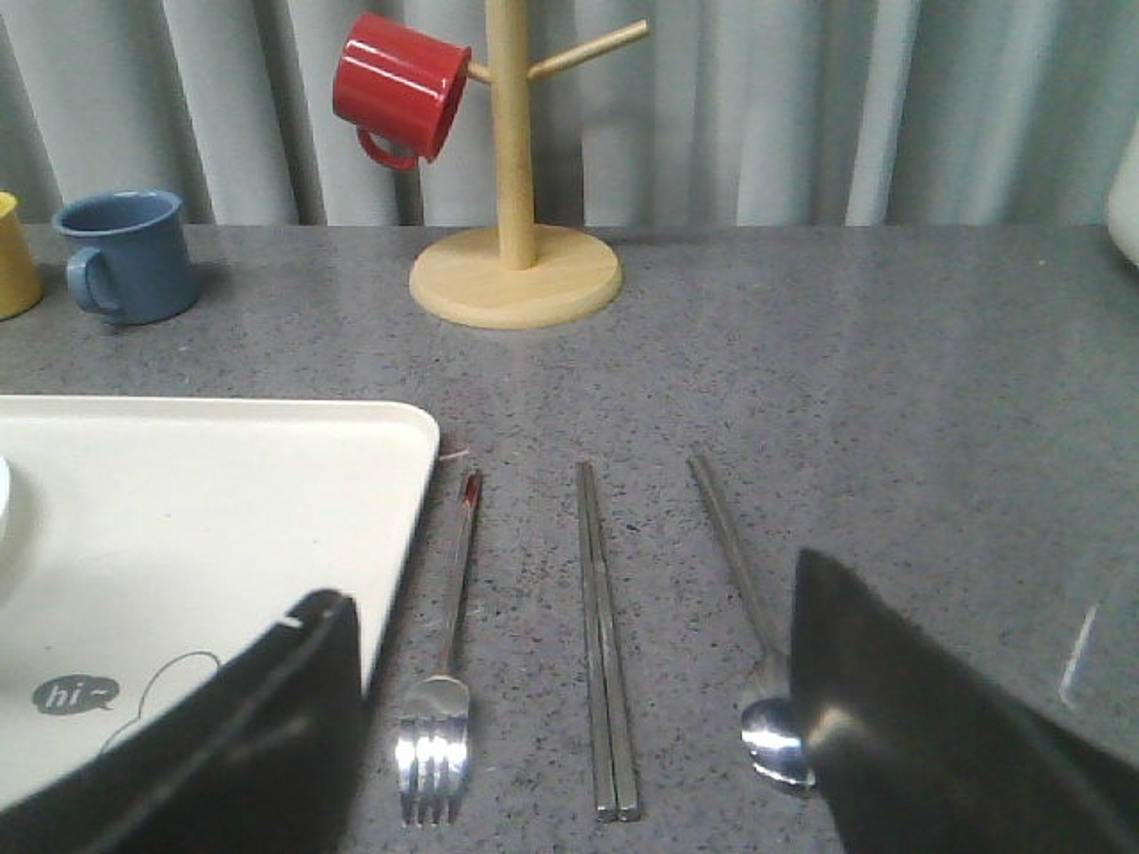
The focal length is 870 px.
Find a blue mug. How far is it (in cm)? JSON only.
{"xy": [127, 255], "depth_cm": 54.6}
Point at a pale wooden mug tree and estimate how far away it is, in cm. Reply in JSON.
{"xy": [513, 214], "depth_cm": 59.5}
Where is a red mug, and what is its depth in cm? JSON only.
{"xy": [403, 84], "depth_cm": 52.2}
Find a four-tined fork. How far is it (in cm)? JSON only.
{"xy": [444, 659], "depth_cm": 34.0}
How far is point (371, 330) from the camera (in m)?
0.56
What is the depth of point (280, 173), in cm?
71.3
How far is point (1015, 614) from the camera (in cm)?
35.8
